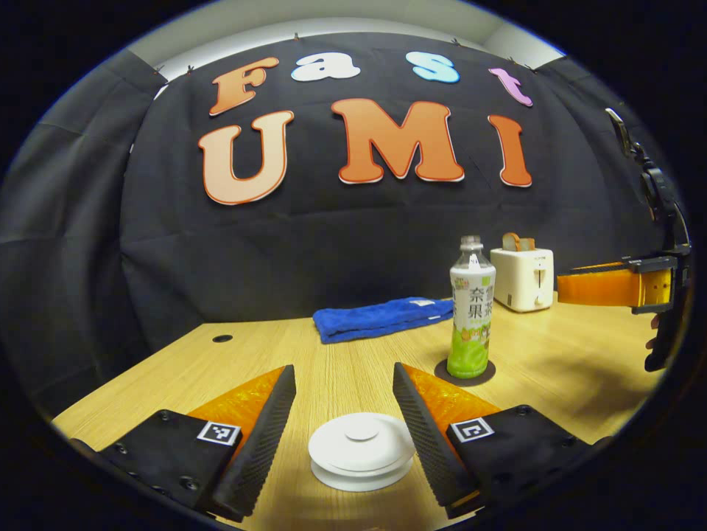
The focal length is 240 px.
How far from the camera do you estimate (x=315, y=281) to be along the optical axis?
2.074 ft

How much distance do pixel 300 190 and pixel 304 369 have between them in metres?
0.483

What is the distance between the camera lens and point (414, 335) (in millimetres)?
471

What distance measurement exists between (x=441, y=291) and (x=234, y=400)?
0.649m

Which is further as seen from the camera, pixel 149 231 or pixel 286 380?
pixel 149 231

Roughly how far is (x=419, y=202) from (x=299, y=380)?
21.63 inches

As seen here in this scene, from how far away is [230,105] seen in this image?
495mm

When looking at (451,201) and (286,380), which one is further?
(451,201)

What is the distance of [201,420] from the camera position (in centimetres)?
5.9

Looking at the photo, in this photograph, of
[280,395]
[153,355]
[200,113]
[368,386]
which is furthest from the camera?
[200,113]

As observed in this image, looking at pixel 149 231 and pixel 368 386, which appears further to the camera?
pixel 149 231

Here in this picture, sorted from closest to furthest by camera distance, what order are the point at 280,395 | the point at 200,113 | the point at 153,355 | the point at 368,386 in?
the point at 280,395, the point at 368,386, the point at 153,355, the point at 200,113

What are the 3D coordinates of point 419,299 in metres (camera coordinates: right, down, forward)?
(0.180, 0.104, 0.615)

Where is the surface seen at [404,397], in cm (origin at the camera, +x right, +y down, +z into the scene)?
(3.0, 8.3, 11.1)

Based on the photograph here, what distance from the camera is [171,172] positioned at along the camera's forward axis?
0.499 m

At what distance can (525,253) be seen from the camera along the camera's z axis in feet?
1.464

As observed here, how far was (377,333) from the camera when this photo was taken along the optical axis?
0.486 m

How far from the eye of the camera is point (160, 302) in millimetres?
533

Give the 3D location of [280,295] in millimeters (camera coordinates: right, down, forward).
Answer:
(-205, 95, 632)

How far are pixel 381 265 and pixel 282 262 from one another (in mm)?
269

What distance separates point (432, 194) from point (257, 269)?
21.05 inches

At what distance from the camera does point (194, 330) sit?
0.557 m

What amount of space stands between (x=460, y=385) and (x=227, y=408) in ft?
0.974
